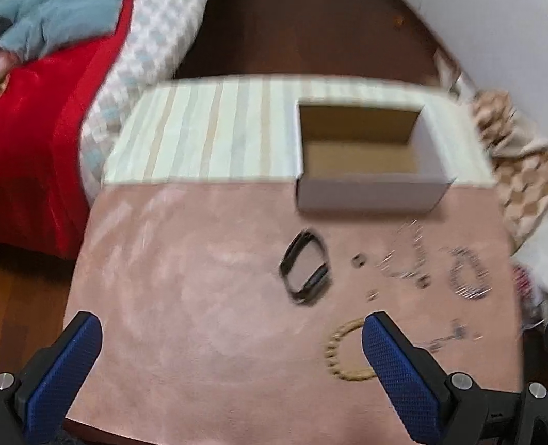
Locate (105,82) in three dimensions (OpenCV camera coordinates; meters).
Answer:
(-0.294, -0.254, 0.469)

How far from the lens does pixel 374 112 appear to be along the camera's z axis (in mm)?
386

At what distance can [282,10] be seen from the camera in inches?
59.47

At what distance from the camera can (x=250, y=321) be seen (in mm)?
318

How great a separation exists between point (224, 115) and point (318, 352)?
358 millimetres

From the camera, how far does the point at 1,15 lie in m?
0.552

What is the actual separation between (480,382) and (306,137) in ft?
1.284

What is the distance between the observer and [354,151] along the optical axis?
1.385ft

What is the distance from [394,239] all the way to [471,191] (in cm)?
15.9

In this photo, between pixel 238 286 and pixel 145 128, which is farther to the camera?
pixel 145 128

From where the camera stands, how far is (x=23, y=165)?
40.5cm

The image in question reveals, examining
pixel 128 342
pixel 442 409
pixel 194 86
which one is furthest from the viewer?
pixel 194 86

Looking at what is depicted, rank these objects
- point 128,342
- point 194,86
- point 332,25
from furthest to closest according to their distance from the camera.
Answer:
point 332,25, point 194,86, point 128,342

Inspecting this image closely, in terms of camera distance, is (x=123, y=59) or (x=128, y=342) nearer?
(x=128, y=342)

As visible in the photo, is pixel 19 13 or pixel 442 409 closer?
pixel 442 409

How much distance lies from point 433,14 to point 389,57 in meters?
0.433

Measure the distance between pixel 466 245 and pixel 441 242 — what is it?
4.0 centimetres

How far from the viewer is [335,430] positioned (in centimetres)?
26.2

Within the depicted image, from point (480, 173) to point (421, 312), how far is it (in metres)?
0.245

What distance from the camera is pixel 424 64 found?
126.3 centimetres

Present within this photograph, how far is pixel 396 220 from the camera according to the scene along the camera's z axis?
1.220 feet

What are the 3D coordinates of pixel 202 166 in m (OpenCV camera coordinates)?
(-0.095, -0.075, 0.414)

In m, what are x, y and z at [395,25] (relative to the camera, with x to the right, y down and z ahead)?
(0.730, -1.102, 1.451)
